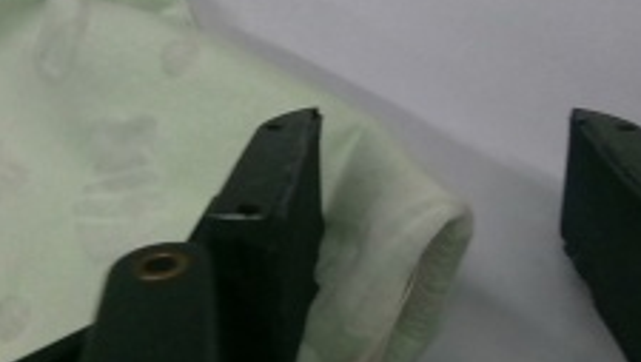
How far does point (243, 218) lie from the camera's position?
2.73 inches

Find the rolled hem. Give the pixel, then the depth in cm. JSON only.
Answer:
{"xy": [417, 260], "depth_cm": 8.2}

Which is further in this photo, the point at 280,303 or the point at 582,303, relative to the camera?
the point at 582,303

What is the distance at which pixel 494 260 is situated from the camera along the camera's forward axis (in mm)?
109

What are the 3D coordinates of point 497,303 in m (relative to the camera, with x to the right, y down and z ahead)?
(0.030, 0.021, 0.106)

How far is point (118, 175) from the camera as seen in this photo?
0.110m

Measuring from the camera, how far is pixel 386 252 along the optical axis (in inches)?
3.31

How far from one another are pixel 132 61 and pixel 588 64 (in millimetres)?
89

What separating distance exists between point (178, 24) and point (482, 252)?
0.074 meters

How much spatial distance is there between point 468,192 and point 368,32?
1.79 inches

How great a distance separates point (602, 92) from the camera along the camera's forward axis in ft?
0.381

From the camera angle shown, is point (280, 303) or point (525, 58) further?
point (525, 58)

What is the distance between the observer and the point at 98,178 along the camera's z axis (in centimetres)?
11.3

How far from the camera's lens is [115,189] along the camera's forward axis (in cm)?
10.9

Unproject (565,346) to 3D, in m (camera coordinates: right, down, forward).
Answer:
(0.040, 0.027, 0.100)

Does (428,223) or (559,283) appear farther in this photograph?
(559,283)

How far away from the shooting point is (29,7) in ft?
0.462

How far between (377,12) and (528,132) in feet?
0.151
